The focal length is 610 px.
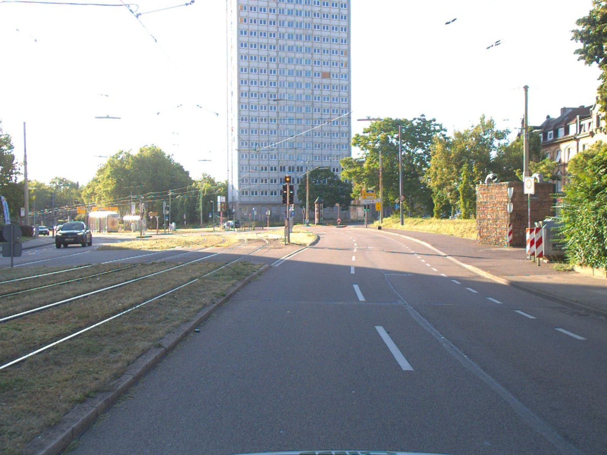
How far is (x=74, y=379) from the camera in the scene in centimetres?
561

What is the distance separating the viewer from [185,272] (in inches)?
727

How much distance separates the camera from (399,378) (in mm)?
6442

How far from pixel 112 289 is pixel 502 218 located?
2678 cm

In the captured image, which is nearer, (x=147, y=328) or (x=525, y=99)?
(x=147, y=328)

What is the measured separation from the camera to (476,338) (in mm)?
8669

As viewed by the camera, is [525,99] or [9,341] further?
[525,99]

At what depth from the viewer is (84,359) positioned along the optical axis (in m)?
6.47

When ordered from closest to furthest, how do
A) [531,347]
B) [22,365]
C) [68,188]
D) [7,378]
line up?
1. [7,378]
2. [22,365]
3. [531,347]
4. [68,188]

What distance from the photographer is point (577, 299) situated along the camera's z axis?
12.7 meters

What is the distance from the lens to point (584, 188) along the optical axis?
19.5 m

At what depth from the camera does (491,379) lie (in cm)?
640

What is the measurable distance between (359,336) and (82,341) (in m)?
3.69

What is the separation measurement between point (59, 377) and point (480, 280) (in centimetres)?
1417

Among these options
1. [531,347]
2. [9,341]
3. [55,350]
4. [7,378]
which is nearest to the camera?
[7,378]

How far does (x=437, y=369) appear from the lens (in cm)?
685

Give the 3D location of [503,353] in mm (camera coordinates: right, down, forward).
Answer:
(2520, 1515, 7683)

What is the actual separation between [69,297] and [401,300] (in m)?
6.72

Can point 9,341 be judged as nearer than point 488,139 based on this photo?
Yes

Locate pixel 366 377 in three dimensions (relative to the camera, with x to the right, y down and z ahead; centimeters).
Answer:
(65, 150, 639)

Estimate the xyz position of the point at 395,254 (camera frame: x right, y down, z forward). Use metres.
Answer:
(4.35, 1.24, 29.02)

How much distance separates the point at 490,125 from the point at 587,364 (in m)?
67.2

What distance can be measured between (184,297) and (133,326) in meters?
3.45
